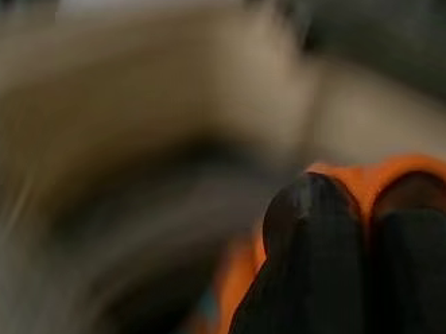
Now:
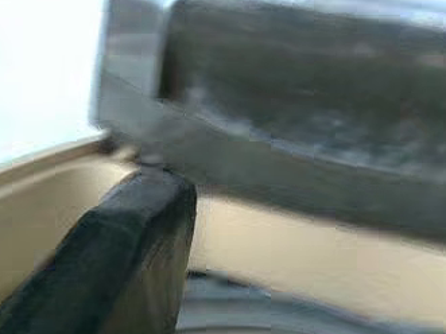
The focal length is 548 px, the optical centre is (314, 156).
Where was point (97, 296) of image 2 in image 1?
on the gripper
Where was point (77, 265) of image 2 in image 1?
on the gripper
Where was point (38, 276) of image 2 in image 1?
on the gripper
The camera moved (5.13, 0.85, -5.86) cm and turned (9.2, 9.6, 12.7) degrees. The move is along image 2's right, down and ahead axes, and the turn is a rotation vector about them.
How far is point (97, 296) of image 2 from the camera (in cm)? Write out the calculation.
In image 1: it moves with the camera, so can't triangulate
Estimated depth: about 6.0 cm
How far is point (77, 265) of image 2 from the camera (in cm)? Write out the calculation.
In image 1: it moves with the camera, so can't triangulate
Estimated depth: about 6.4 cm
